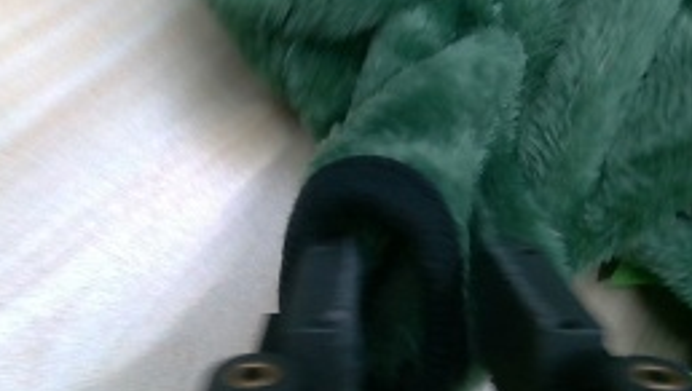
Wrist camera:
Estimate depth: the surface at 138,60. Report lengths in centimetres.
approx. 13.5 centimetres
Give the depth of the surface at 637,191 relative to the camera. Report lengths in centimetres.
approx. 12.2 centimetres
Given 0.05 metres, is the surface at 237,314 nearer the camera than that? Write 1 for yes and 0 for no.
0
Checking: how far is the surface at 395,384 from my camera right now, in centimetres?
approx. 9.2 centimetres
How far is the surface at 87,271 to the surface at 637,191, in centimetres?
approx. 11.3 centimetres
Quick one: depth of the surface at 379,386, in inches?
approx. 3.6 inches
